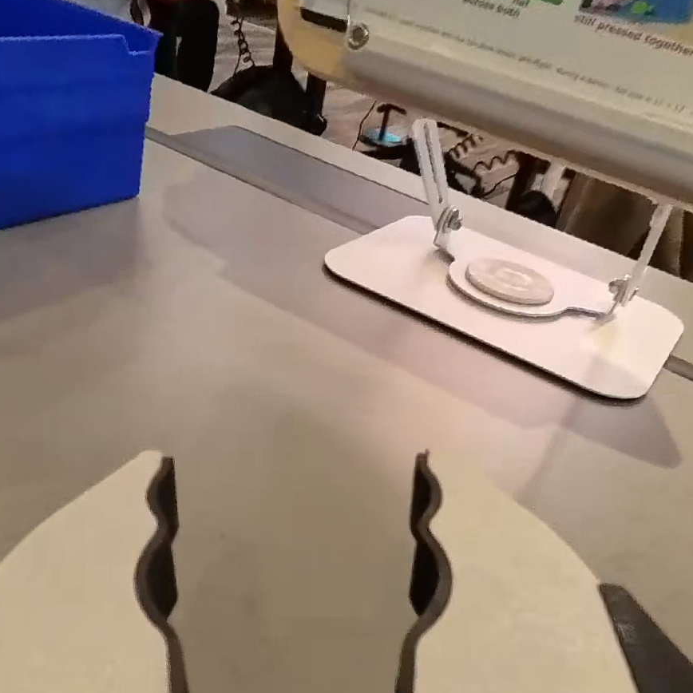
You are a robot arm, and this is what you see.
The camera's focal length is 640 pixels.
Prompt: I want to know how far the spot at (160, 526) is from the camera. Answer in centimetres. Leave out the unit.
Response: 9.6

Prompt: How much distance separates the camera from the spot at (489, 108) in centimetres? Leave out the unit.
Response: 35.3

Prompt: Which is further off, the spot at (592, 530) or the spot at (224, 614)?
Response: spot at (592, 530)

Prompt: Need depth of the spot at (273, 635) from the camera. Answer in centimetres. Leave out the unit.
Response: 19.9

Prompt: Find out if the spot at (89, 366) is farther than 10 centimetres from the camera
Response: yes

